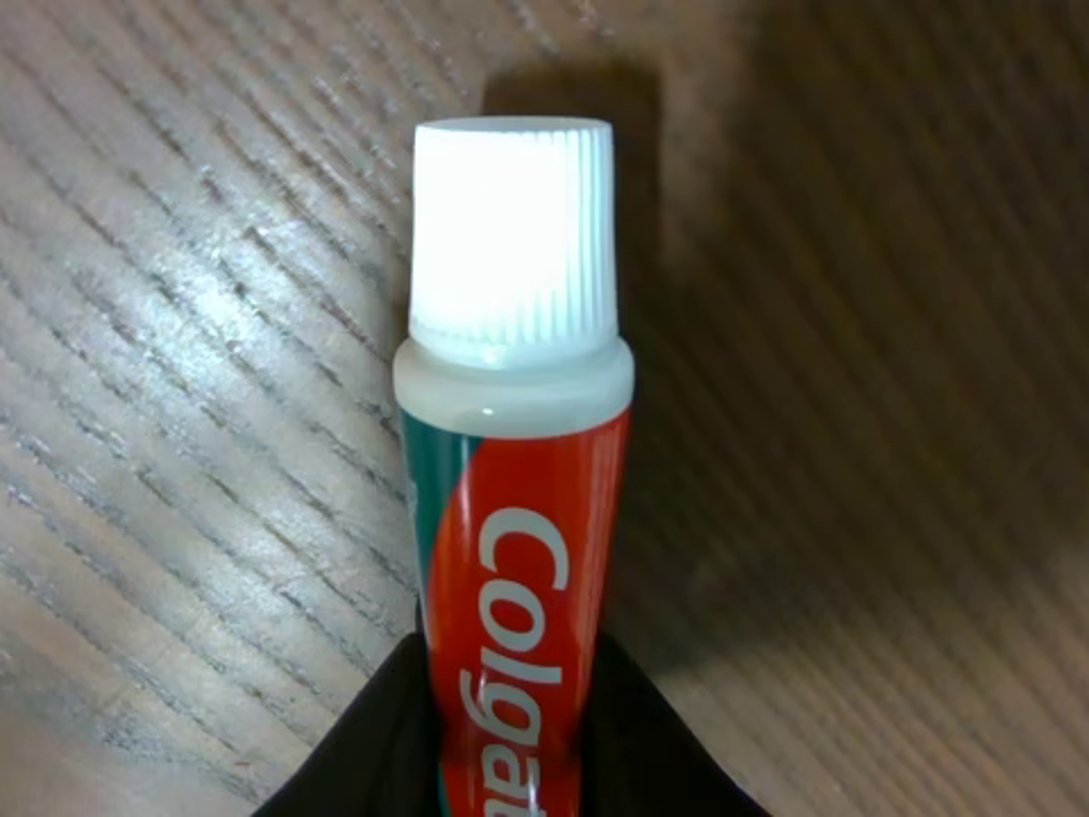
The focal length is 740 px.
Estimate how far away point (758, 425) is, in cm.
8.4
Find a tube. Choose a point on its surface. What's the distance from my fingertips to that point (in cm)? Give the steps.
Where the fingertips would meet: at (485, 671), depth: about 9.5 cm
Tube: at (516, 361), depth: about 6.3 cm
Ahead = object depth - fingertip depth = 6.3 - 9.5 = -3.2 cm
Right of the fingertips: about 0.3 cm
Down from the fingertips: about -3.8 cm
Straight-line distance = sqrt(ahead^2 + right^2 + down^2) = sqrt((-3.2)^2 + 0.3^2 + (-3.8)^2) = 5.0 cm
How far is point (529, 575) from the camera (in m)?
0.065
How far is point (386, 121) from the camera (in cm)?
7.1
